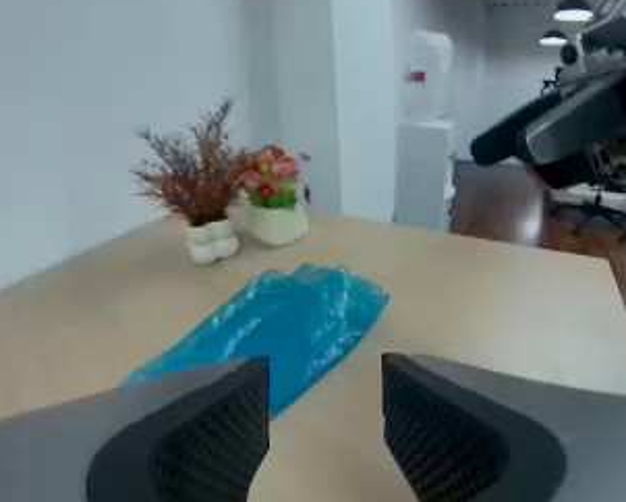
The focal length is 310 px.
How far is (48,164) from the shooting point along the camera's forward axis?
0.57 metres

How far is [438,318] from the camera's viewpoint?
16.05 inches

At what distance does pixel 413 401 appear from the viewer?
0.280 ft

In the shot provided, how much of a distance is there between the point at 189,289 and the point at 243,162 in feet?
0.79

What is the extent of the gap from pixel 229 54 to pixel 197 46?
4.79 inches

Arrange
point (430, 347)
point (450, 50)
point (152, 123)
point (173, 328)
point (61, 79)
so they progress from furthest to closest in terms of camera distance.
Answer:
point (450, 50) → point (152, 123) → point (61, 79) → point (173, 328) → point (430, 347)

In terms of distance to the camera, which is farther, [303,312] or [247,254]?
[247,254]

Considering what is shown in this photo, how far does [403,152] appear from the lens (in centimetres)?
154.4

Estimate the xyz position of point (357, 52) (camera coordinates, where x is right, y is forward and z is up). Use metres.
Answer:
(0.163, 1.006, 0.730)

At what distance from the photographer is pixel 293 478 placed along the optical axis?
25.3 centimetres

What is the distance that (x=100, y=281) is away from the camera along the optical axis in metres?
0.56

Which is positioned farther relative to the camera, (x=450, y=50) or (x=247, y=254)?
(x=450, y=50)

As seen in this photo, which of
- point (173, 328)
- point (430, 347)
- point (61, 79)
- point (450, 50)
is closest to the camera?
point (430, 347)

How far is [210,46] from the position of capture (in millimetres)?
809

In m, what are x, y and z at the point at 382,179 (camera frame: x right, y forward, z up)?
(0.323, 1.402, 0.329)

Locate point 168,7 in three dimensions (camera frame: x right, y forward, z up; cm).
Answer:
(-41.0, 66.3, 65.6)

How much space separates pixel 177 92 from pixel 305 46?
48.3 cm

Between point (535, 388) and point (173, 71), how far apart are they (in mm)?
967

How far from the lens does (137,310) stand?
0.48 meters

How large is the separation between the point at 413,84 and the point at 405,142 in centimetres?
30.9

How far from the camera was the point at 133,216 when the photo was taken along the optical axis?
762 mm

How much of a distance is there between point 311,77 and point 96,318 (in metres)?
0.96
